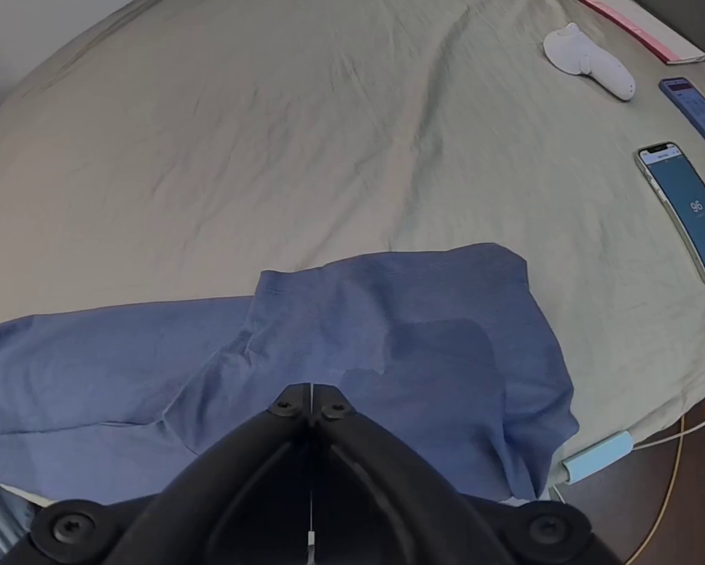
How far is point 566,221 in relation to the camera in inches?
9.63

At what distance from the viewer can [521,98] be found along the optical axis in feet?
1.000

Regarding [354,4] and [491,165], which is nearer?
[491,165]

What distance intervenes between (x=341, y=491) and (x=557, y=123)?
36.0 cm

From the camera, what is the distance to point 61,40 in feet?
2.720

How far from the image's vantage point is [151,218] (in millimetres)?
318

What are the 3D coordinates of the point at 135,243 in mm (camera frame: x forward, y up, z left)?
(308, 36, 223)

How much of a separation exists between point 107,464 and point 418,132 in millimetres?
411

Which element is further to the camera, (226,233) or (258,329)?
(226,233)

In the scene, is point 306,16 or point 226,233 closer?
point 226,233

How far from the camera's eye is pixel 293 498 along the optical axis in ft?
0.262

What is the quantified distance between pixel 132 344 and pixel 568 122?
1.539ft

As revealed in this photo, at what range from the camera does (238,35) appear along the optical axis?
46.5 cm

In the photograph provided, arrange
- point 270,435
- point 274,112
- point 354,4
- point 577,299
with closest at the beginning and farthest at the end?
point 270,435, point 577,299, point 274,112, point 354,4

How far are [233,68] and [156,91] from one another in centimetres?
14.8

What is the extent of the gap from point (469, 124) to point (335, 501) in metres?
0.324

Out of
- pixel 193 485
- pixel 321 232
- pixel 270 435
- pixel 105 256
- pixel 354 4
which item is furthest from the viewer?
pixel 354 4

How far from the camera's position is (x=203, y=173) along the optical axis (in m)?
0.329

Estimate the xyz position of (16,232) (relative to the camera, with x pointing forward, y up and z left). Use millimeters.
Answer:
(370, 62, 539)

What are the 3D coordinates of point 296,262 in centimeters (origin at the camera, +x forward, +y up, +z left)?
(26.7, 1.5, 4.3)

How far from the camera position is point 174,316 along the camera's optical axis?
265 millimetres

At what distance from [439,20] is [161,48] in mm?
554

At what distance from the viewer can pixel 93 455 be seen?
22.1 centimetres
